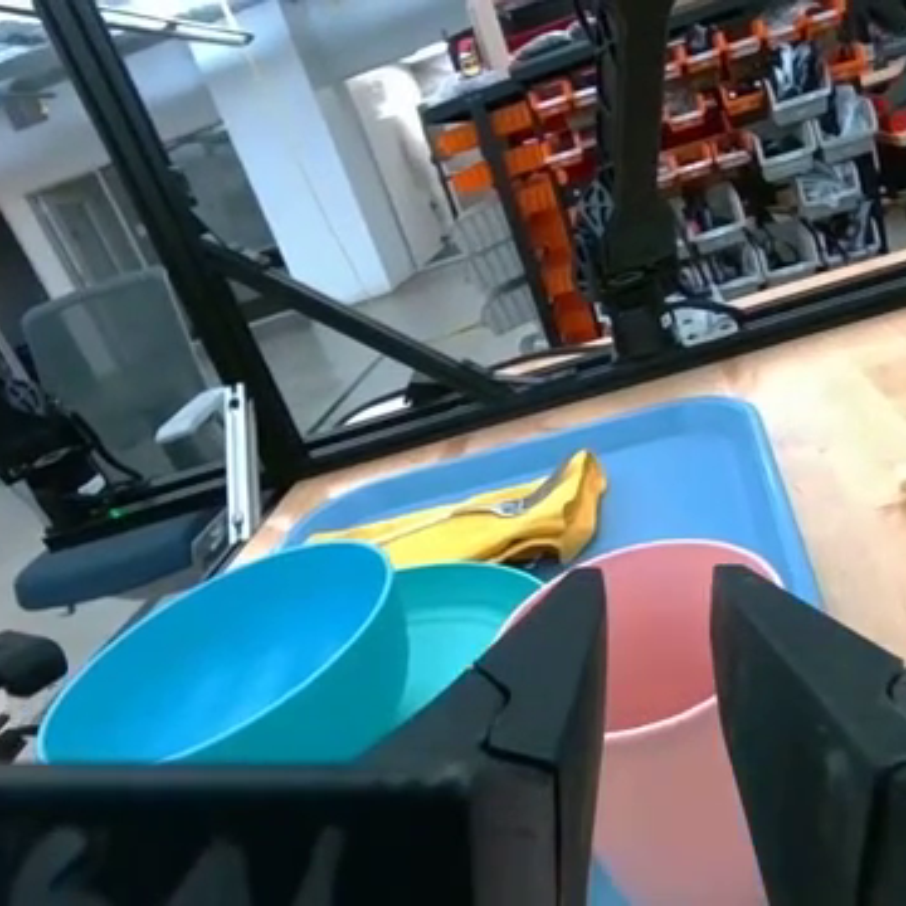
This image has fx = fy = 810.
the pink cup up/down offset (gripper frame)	4.0 inches down.
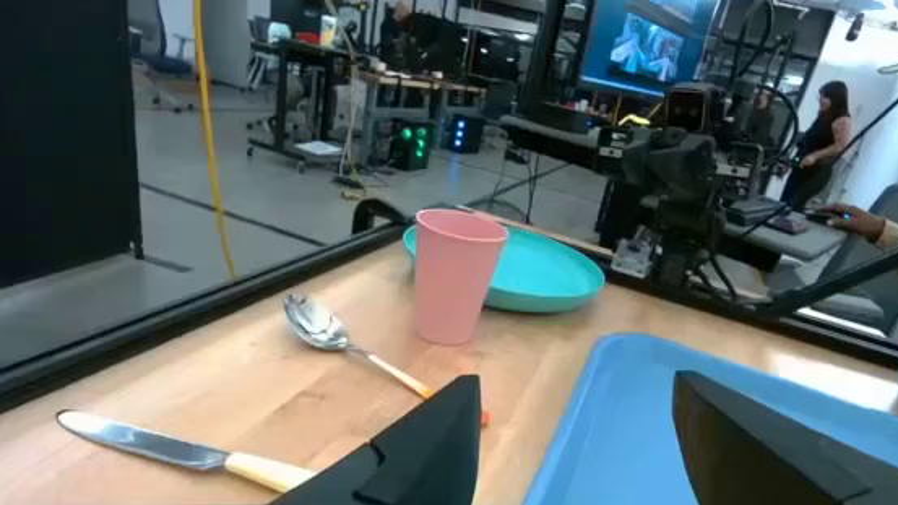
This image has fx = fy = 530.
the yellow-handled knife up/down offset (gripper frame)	4.4 inches down.
